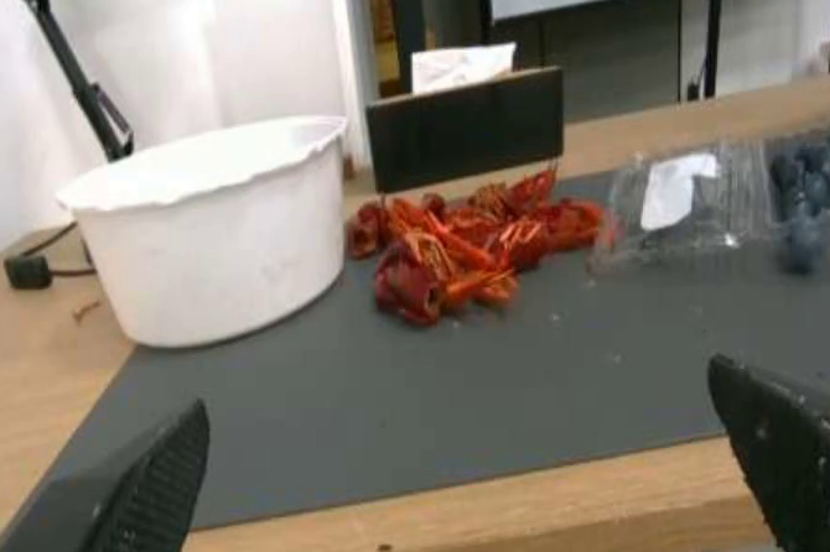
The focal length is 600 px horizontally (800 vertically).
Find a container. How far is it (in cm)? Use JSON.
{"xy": [213, 232], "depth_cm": 39.2}
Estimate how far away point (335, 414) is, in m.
0.34
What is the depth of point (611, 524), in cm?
24.8
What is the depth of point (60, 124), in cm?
82.9
